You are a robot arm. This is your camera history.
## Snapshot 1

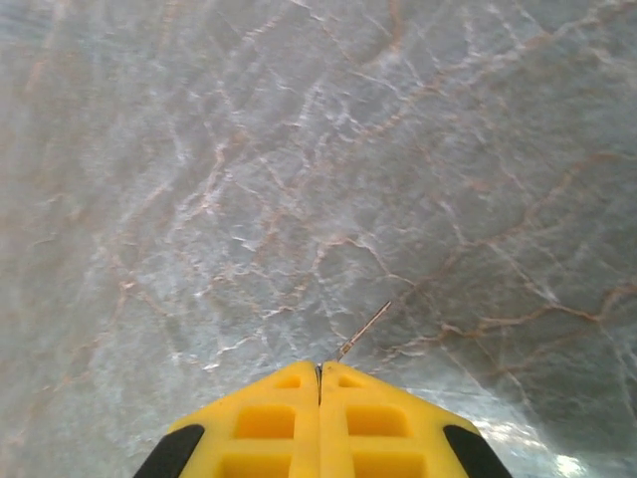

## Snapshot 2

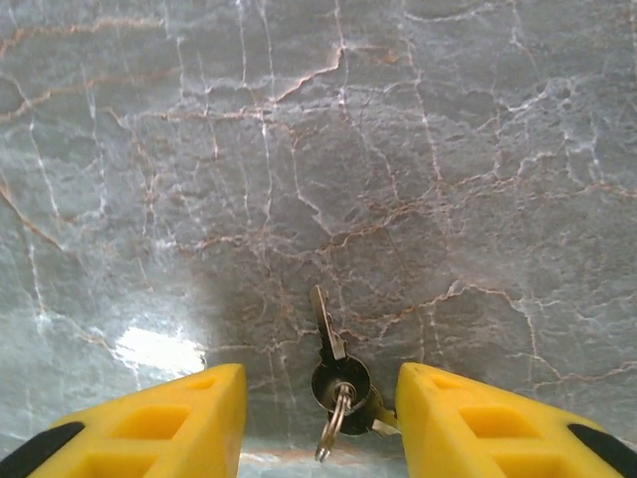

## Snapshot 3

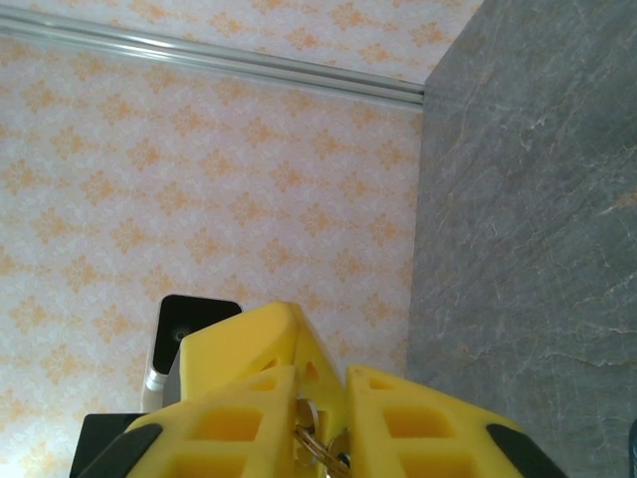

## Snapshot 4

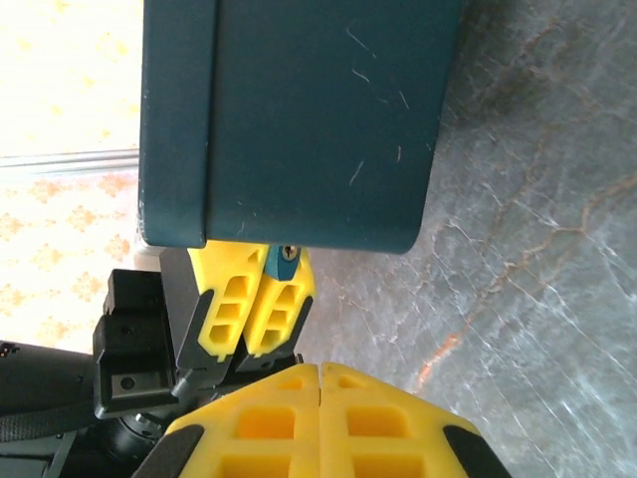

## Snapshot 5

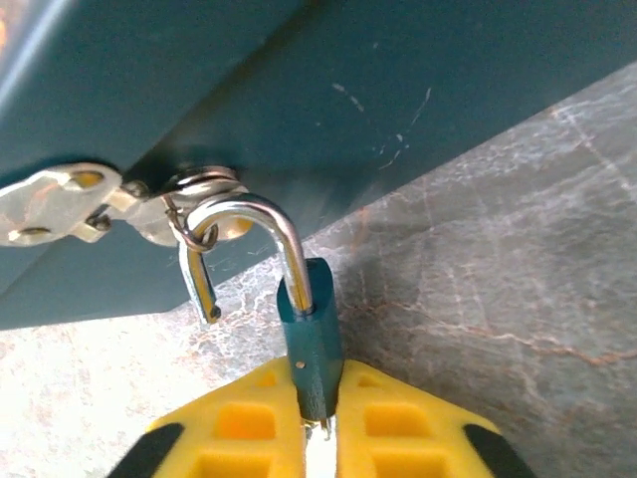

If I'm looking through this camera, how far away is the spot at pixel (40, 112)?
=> ~4.2 centimetres
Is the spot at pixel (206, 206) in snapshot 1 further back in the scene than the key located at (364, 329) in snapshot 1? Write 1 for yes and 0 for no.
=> 1
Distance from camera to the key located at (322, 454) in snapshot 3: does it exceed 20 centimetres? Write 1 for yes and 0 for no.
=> 0
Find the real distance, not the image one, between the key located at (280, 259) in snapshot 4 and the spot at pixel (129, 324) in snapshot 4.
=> ~8.4 centimetres
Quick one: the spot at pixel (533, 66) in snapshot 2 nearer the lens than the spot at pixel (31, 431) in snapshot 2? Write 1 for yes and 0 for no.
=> 1
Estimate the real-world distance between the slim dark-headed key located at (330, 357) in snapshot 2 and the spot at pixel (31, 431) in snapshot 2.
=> ~8.5 centimetres
